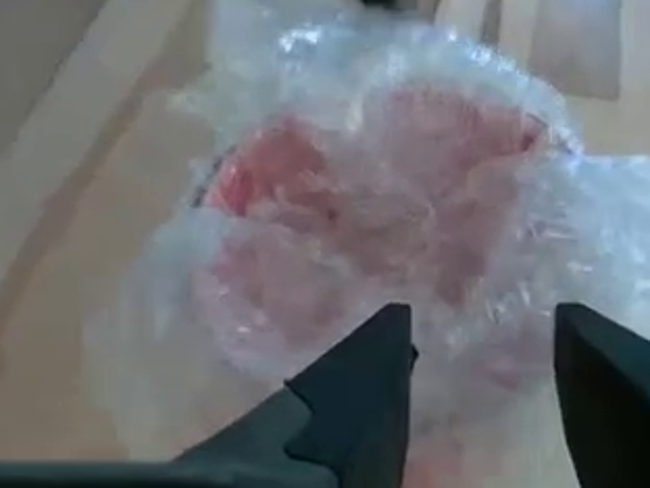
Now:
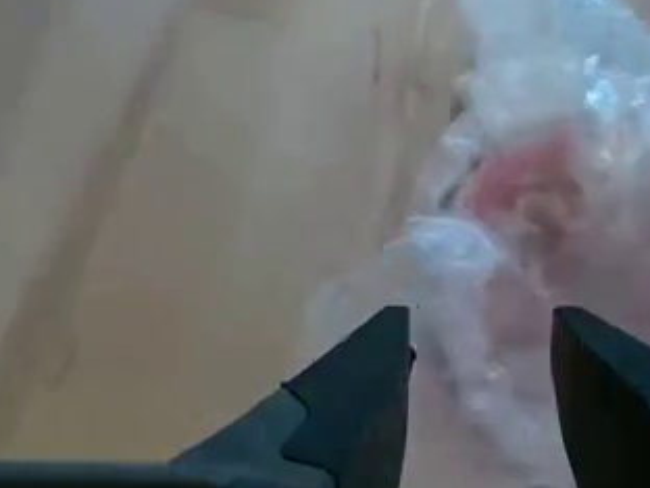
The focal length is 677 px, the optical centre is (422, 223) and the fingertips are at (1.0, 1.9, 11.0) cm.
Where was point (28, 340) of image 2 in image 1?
out of view
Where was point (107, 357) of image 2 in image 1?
[29, 374]
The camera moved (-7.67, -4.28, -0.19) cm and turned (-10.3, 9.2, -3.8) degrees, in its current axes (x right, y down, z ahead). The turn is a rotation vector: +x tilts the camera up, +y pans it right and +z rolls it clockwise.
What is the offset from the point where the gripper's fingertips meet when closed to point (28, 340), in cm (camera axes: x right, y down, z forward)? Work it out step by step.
Match in image 1: out of view, so can't triangulate
Depth: about 21.7 cm
Right of the camera: about -12.8 cm
Down from the camera: about 3.8 cm
From the fingertips = (right, down, depth) - fingertips = (-12.8, 3.8, 21.7) - (1.0, 1.9, 11.0) = (-13.8, 1.9, 10.7) cm
Would the fingertips close on that exact spot? no
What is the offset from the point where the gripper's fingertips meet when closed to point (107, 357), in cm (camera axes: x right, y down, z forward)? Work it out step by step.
Match in image 1: (29, 374)
Lens distortion: small
Without the rotation = (29, 374) rotated by (10.3, -9.2, 3.8) degrees = (-128, 227)
Parallax in x = -128 - 107 = -235 px
Pixels from centre = -128 - 422 = -550 px
Depth = (focal length * move right - pixels from centre * move ahead) / parallax = (677 * (-7.67) - (-550) * (-0.19)) / (-235) = (-5192.59 - 104.5) / (-235) = -5297.09 / (-235) = 22.5 cm
Right of the camera = (x - centre x) * depth / focal length = (107 - 422) * 22.5 / 677 = -10.5 cm
Down from the camera = (y - centre y) * depth / focal length = (357 - 223) * 22.5 / 677 = 4.5 cm
From the fingertips = (right, down, depth) - fingertips = (-10.5, 4.5, 22.5) - (1.0, 1.9, 11.0) = (-11.5, 2.6, 11.5) cm
Would the fingertips close on that exact spot? no
